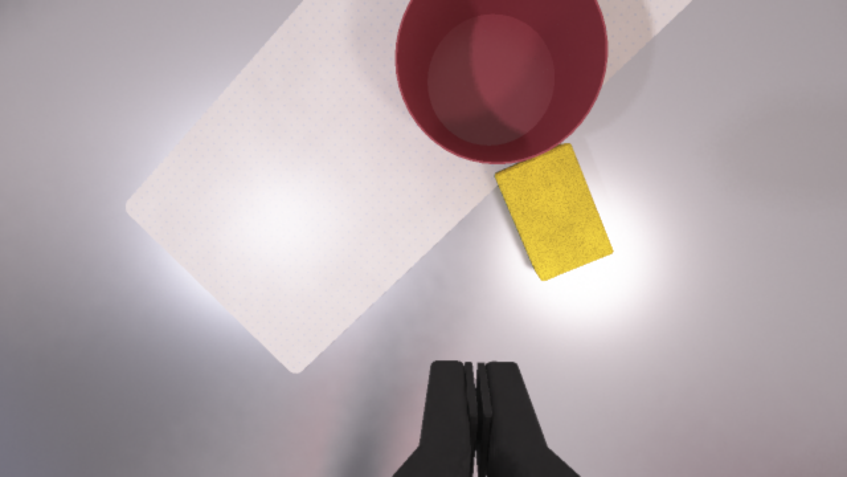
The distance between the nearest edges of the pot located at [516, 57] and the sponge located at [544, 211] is 11 mm.
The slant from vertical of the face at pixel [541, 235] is 90 degrees.
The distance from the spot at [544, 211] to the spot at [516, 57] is 138 mm.
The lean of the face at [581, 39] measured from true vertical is 7 degrees.
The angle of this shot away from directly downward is 10 degrees.
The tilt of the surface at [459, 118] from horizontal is 0 degrees.
